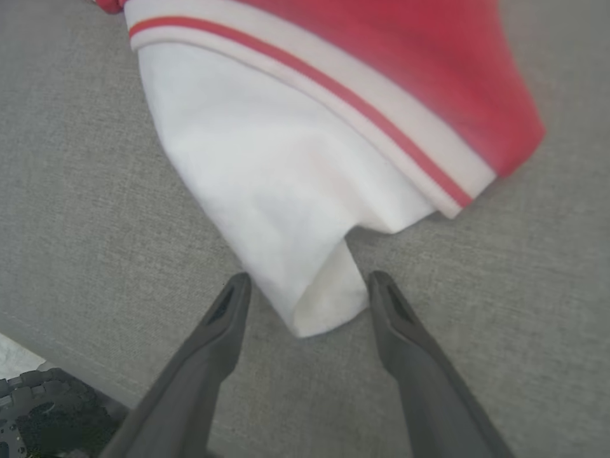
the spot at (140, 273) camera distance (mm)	124
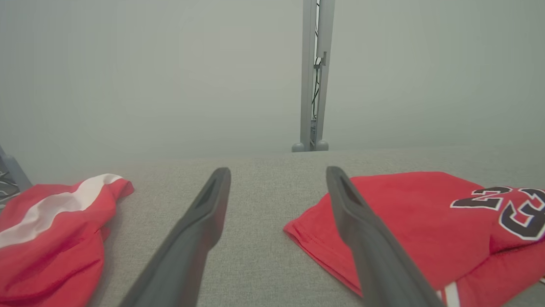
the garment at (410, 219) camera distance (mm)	235
